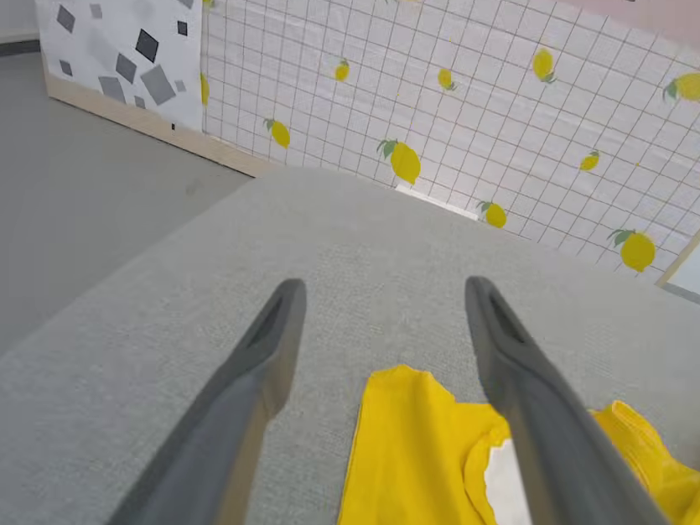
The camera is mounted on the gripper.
[request] Checking: how far is the spot at pixel 64,328 from my camera right now? A rough figure will do.
[reply] Roughly 28 cm.
[request] Along the camera's viewing axis, how much farther is the spot at pixel 343,413 than the spot at pixel 493,517? A rough figure will do.
[reply] My estimate is 4 cm.
[request] What depth does the camera see the spot at pixel 31,466 at? A rough figure will do.
[reply] That's 21 cm.
[request] please estimate depth for the spot at pixel 13,475
A rough figure will do.
[reply] Estimated at 21 cm.
[request] What's the distance between the spot at pixel 343,413 and the spot at pixel 493,517? A rough figure will do.
[reply] Just about 10 cm.
[request] From the camera, how far is the spot at pixel 578,293? A rough figure will do.
[reply] Around 40 cm.
[request] What distance separates the spot at pixel 491,148 from the camera? A rough figure will do.
[reply] Looks like 90 cm.
